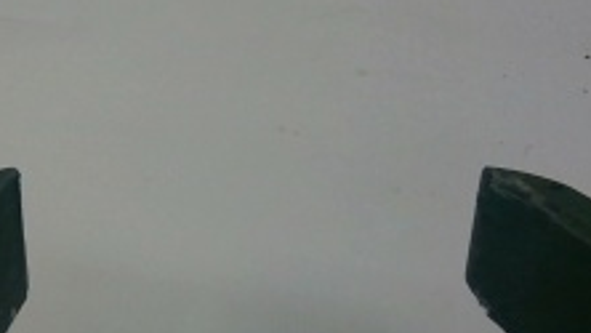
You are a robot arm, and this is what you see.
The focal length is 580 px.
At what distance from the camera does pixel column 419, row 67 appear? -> 0.275 m
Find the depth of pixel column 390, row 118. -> 0.252 m
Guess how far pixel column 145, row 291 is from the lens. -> 0.189 m
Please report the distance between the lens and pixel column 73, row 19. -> 0.288 m
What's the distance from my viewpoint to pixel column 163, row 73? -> 0.263 m
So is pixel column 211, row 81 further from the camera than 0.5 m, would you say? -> no
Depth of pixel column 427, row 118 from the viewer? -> 0.253 m
